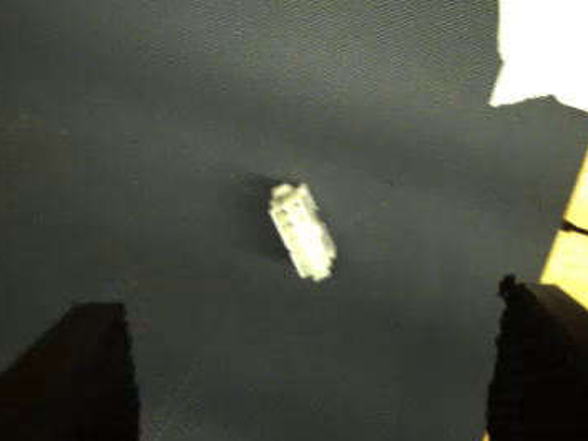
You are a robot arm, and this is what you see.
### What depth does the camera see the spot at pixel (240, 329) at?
28.2 centimetres

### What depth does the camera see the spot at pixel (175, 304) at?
28.1 centimetres

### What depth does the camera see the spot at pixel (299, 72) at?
26.7 centimetres

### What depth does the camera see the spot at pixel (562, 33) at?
26.1 centimetres

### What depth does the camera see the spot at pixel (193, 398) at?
28.7 centimetres

